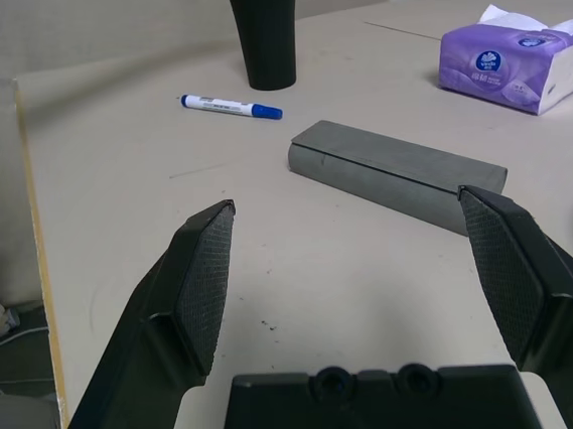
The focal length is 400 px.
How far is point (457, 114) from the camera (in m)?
0.410
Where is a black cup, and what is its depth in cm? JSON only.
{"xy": [263, 3], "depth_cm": 44.2}
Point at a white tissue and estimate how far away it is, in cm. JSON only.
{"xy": [493, 16], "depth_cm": 45.6}
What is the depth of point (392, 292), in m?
0.225
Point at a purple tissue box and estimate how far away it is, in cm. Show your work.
Pixel: (525, 70)
Endpoints: (510, 106), (517, 29)
Size in the image = sqrt((517 - 510)**2 + (106 - 29)**2) = 77 px
Actual size ~ 7.8 cm
Depth = focal length * actual size / size in the image = 400 * 7.8 / 77 = 40.5 cm
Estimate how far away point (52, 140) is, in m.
0.413
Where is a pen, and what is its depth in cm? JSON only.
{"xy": [197, 102], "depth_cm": 45.3}
